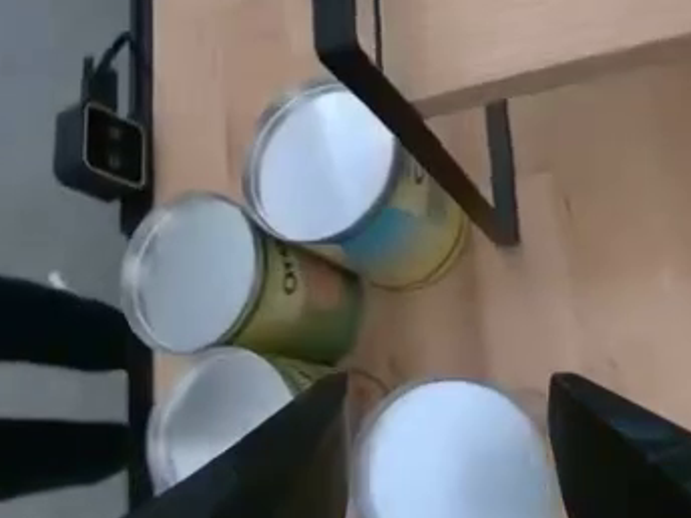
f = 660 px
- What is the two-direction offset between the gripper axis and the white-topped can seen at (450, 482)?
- 6 millimetres right and 74 millimetres down.
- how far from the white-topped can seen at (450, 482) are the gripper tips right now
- Approximately 105 millimetres.
